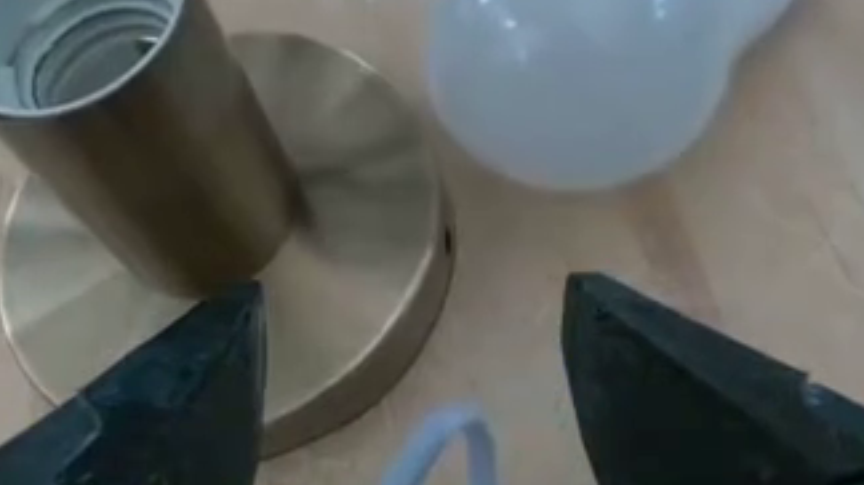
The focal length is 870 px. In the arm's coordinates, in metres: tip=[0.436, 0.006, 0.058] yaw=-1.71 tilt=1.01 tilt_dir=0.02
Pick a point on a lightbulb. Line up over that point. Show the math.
Lightbulb: at (593, 22)
Going straight down, the gripper lands at: (485, 473)
Error right in the picture ≈ 0.030 m
Error up in the picture ≈ 0.062 m
Picture right, in the arm's axes = (cos(yaw), sin(yaw)) = (cos(-1.71), sin(-1.71)) = (-0.139, -0.990)
Picture up, in the arm's axes = (-sin(yaw), cos(yaw)) = (0.990, -0.139)
Move = error right × picture right + error up × picture up = 0.030 × (-0.139, -0.990) + 0.062 × (0.990, -0.139) = (0.057, -0.038) m
Goal = tip + move = (0.436, 0.006) + (0.057, -0.038) = (0.493, -0.032) m
Distance to move = √(0.057² + (-0.038)²) = 0.069 m
Already lined up (within 0.02 m)? 0.069 ≥ 0.02, so no
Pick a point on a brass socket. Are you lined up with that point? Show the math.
Brass socket: at (185, 185)
Going straight down, the gripper lands at: (485, 473)
Error right in the picture ≈ -0.039 m
Error up in the picture ≈ 0.033 m
Picture right, in the arm's axes = (cos(yaw), sin(yaw)) = (cos(-1.71), sin(-1.71)) = (-0.139, -0.990)
Picture up, in the arm's axes = (-sin(yaw), cos(yaw)) = (0.990, -0.139)
Move = error right × picture right + error up × picture up = -0.039 × (-0.139, -0.990) + 0.033 × (0.990, -0.139) = (0.038, 0.034) m
Goal = tip + move = (0.436, 0.006) + (0.038, 0.034) = (0.474, 0.040) m
Distance to move = √(0.038² + 0.034²) = 0.051 m
Lined up (within 0.02 m)? 0.051 ≥ 0.02, so no
